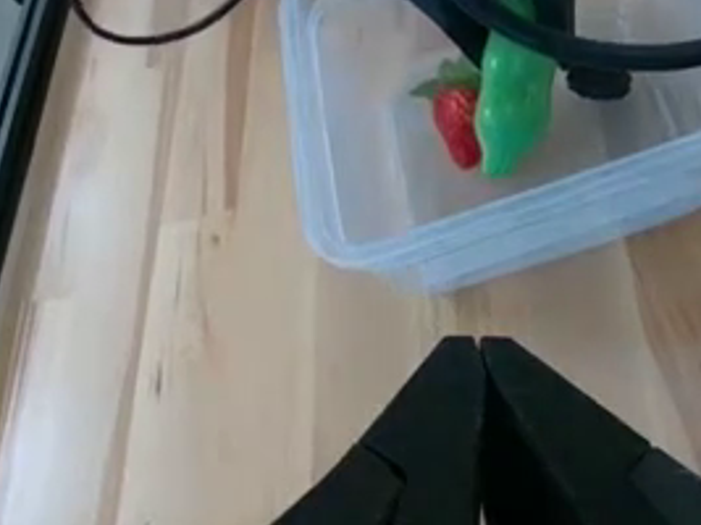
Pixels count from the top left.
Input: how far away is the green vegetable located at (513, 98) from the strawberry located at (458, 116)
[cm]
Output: My estimate is 3.7 cm.
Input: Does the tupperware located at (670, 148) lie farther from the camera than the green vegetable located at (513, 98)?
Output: No
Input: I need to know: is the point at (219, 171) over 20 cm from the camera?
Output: Yes
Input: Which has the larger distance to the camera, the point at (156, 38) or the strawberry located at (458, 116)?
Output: I'd go with the point at (156, 38).
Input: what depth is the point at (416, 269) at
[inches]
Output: It's roughly 12.6 in from the lens.
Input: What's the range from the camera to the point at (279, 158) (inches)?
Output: Estimated at 16.5 in.
